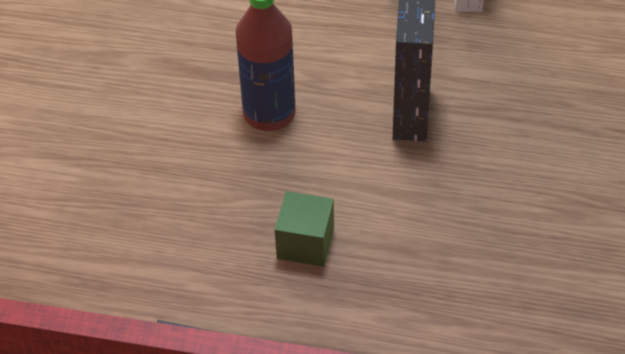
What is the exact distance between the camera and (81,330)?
3.294 ft

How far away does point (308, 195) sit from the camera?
1650 millimetres

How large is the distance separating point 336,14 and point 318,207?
385 millimetres

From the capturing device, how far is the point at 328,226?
1638 mm

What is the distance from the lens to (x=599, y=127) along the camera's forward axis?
1.784m

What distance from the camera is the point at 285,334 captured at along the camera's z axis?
5.244 feet

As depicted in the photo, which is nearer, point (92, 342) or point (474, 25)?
point (92, 342)

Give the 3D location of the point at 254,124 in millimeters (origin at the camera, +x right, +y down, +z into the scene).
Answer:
(-74, -68, 1789)

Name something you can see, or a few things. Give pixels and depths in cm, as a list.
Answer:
- box [413,69]: 167.3 cm

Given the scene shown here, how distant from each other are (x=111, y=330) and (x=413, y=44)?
73.8 centimetres

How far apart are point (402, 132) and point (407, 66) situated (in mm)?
121

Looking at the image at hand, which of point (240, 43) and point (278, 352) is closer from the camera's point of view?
point (278, 352)

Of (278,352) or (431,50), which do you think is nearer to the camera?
(278,352)

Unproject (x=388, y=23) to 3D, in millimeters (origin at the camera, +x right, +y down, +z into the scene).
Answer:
(104, -209, 1908)

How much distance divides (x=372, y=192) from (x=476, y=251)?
153mm

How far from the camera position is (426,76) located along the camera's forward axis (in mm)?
1680

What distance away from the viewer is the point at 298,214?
1633 mm

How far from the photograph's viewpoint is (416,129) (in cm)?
175.7
